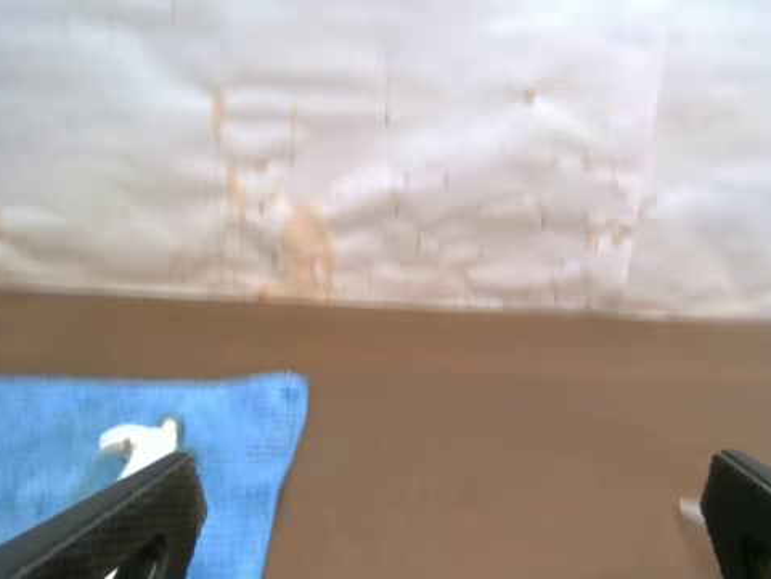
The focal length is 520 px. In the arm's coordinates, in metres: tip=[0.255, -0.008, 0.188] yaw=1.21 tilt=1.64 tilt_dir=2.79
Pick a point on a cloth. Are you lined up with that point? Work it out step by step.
Cloth: at (50, 443)
Where the gripper would land if lowered vertically: below the image
Error right in the image ≈ -0.280 m
Error up in the image ≈ 0.204 m
Image right, in the arm's axes = (cos(yaw), sin(yaw)) = (cos(1.21), sin(1.21)) = (0.353, 0.936)
Image up, in the arm's axes = (-sin(yaw), cos(yaw)) = (-0.936, 0.353)
Move = error right * image right + error up * image up = -0.280 * (0.353, 0.936) + 0.204 * (-0.936, 0.353) = (-0.290, -0.190) m
New position = tip + move = (0.255, -0.008) + (-0.290, -0.190) = (-0.035, -0.198) m
Length of the move = sqrt((-0.290)^2 + (-0.190)^2) = 0.347 m
Lined up (within 0.02 m)? 0.347 >= 0.02, so no
